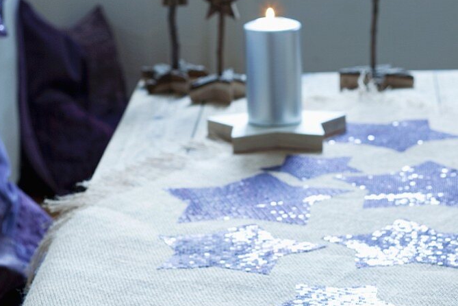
range to the surface at (x=213, y=218): 1.9 m.
farther from viewpoint the purple satin cushion at (x=68, y=96) vs the surface at (x=250, y=169): The purple satin cushion at (x=68, y=96).
the surface at (x=282, y=137) depth value: 2.1 m.
the surface at (x=248, y=237) depth (from camera): 1.8 m.
3D dist the surface at (x=213, y=218) to the purple satin cushion at (x=68, y=96): 1.3 m.
